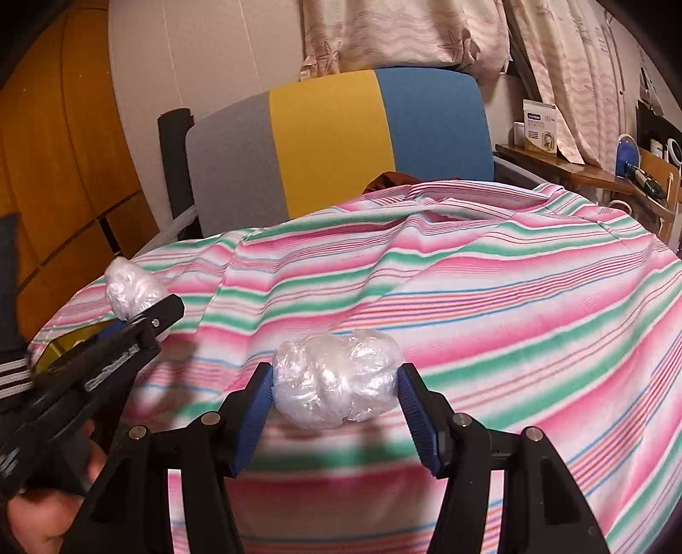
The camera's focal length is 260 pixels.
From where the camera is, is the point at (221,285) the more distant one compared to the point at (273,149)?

No

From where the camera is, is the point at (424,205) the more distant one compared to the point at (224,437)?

Yes

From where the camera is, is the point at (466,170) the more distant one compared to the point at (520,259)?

Yes

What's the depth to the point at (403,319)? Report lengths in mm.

210 mm

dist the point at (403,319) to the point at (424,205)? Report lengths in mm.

212 mm

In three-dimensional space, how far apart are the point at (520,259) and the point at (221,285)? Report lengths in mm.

363 mm

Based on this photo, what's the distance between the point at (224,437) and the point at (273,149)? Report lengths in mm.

898 mm

